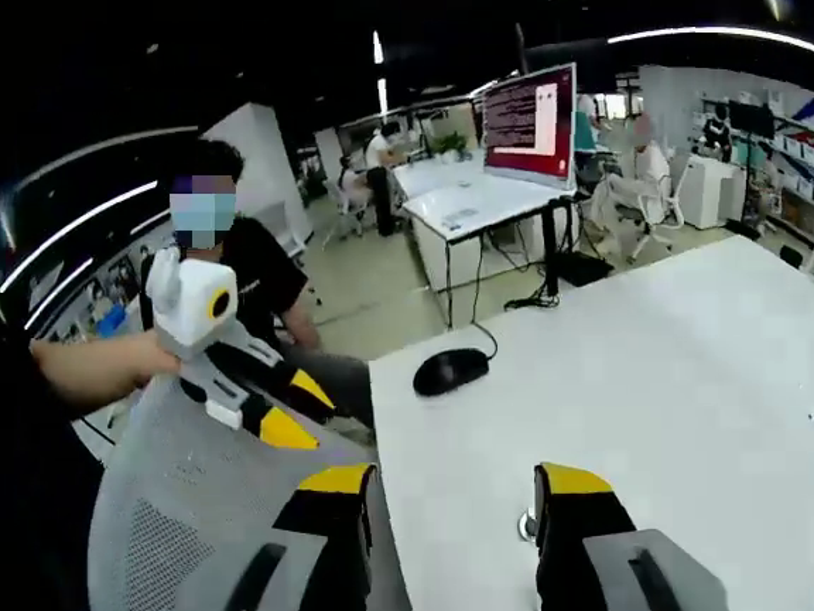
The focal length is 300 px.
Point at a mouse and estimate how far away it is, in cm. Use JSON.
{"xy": [450, 371], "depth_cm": 41.9}
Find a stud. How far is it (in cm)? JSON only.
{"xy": [526, 526], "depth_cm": 25.0}
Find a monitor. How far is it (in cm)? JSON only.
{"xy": [533, 123], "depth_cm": 47.8}
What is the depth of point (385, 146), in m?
2.95
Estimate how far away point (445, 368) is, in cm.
42.1
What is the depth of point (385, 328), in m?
2.04
